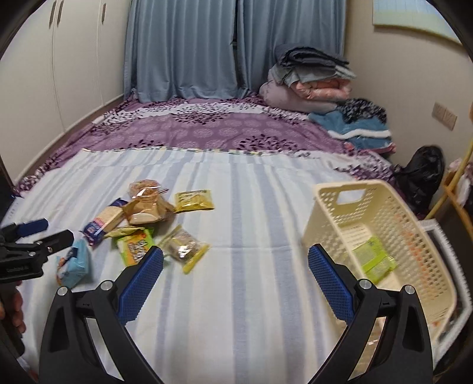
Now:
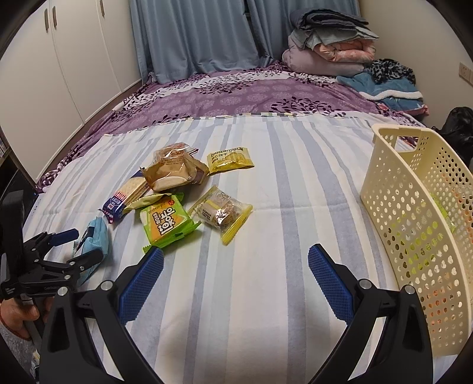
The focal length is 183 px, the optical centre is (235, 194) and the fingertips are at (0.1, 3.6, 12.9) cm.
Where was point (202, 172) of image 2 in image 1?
[170, 211]
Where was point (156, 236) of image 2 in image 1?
[131, 262]
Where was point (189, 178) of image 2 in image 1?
[159, 217]
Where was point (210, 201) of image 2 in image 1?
[175, 238]
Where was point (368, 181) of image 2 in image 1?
[308, 229]
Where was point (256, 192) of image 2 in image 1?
[213, 232]
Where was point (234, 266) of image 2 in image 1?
[192, 291]
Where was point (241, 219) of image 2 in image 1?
[199, 254]
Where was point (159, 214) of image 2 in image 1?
[134, 244]
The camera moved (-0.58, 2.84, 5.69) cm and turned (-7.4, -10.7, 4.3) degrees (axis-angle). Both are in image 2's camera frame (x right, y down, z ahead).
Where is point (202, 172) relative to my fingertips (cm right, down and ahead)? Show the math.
Same point in image 1: (170, 211)
Lens distortion: too large to triangulate
Estimated depth ≈ 25.8 cm
Right of the camera ≈ -4.8 cm
Down from the camera ≈ -3.2 cm
Offset = (right, down, depth) - fingertips = (-4.8, -3.2, 25.8) - (0.1, 3.6, 12.9) = (-4.9, -6.8, 12.9) cm
Between the fingers? no
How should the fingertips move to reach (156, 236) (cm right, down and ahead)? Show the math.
Same point in image 1: (131, 262)
Lens distortion: too large to triangulate
Estimated depth ≈ 19.7 cm
Right of the camera ≈ -9.4 cm
Down from the camera ≈ 4.9 cm
Offset = (right, down, depth) - fingertips = (-9.4, 4.9, 19.7) - (0.1, 3.6, 12.9) = (-9.5, 1.3, 6.8) cm
Between the fingers? no
